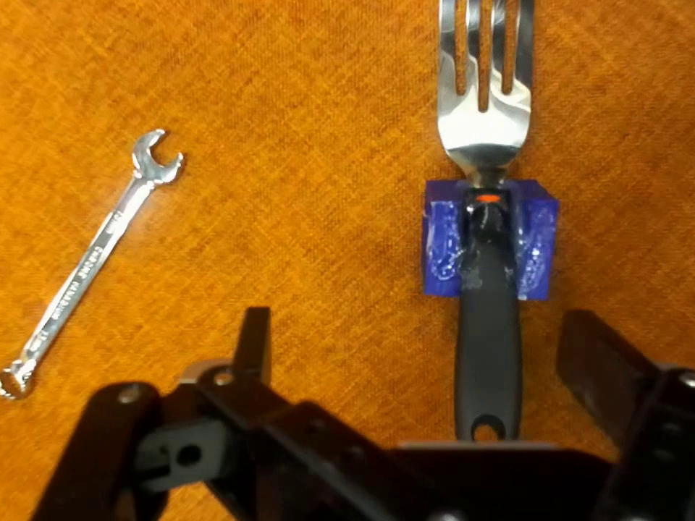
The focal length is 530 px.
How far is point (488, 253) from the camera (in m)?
0.209
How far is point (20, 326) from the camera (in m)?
0.290
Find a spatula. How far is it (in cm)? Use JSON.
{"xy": [490, 289], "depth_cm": 20.6}
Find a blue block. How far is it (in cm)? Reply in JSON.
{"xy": [442, 245], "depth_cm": 21.4}
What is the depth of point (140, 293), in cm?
27.7
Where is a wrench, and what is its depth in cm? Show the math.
Pixel: (79, 267)
Edge pixels: (15, 398), (156, 160)
Apparent size = sqrt((156 - 15)**2 + (398 - 160)**2) = 277 px
Physical size ~ 15.3 cm
Distance from the camera = focal length * physical size / apparent size = 530 * 15.3 / 277 = 29.3 cm
